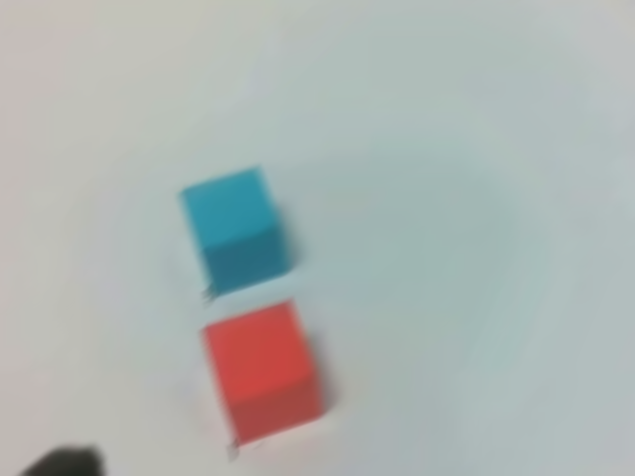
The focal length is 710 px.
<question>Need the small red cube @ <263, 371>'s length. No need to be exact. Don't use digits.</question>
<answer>two inches</answer>
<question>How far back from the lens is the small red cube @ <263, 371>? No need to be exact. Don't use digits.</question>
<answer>twelve inches</answer>
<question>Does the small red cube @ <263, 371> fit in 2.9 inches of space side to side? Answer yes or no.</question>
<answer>yes</answer>
